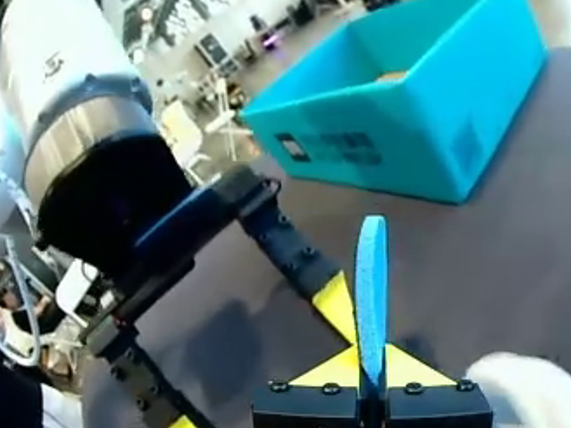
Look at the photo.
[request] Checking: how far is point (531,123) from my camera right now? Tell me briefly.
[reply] The z-distance from the camera to point (531,123) is 13.0 in.
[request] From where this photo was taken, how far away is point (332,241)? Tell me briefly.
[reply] From the lens, point (332,241) is about 16.9 in away.
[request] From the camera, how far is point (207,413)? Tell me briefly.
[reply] Seen from the camera, point (207,413) lies at a depth of 14.4 in.
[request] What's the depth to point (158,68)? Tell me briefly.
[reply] Point (158,68) appears at a camera distance of 249.4 in.
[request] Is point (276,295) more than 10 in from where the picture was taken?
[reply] Yep.
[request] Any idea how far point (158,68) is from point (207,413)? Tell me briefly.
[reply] Measured in 3D, the distance from point (158,68) to point (207,413) is 278.8 in.
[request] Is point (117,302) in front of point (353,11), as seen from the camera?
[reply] Yep.
